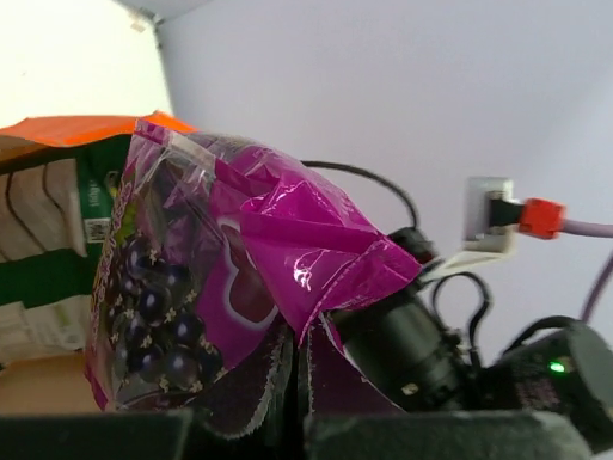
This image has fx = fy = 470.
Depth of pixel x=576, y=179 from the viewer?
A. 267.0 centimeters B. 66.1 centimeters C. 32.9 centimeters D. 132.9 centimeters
B
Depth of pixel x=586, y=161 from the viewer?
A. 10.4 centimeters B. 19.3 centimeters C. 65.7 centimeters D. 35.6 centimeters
C
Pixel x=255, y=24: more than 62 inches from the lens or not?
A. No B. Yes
A
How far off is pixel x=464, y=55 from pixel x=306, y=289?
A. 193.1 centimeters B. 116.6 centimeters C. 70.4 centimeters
C
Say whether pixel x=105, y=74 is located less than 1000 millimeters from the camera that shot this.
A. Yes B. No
A
